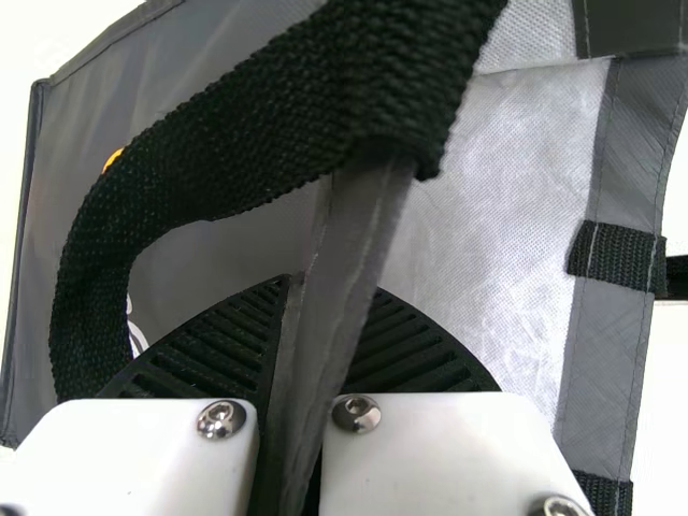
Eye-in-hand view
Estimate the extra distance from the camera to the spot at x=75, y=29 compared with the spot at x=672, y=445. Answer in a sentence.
Behind the spot at x=672, y=445, at a greater camera distance, sits the spot at x=75, y=29, by 67 millimetres.
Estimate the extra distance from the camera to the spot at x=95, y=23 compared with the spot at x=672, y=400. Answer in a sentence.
Behind the spot at x=672, y=400, at a greater camera distance, sits the spot at x=95, y=23, by 70 millimetres.
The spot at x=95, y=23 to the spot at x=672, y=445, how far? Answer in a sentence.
As the crow flies, the spot at x=95, y=23 to the spot at x=672, y=445 is 640 millimetres.
